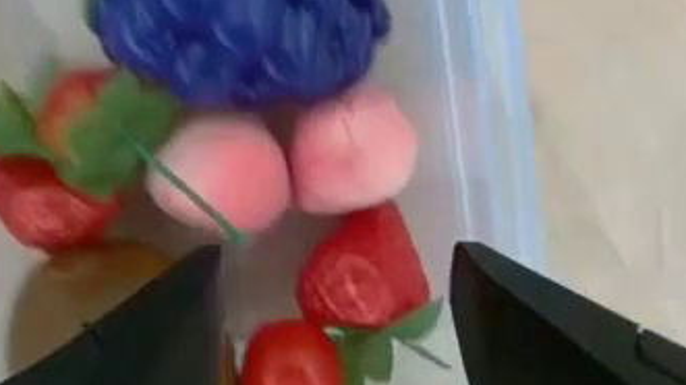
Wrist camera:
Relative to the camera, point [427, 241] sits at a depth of 18.4 centimeters.
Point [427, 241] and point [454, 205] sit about 1.2 centimeters from each other.
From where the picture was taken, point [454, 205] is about 18.3 centimeters away.
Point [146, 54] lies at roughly 12.0 centimeters from the camera.
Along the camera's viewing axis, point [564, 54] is 17.7 centimeters out.
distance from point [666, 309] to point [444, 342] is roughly 6.5 centimeters
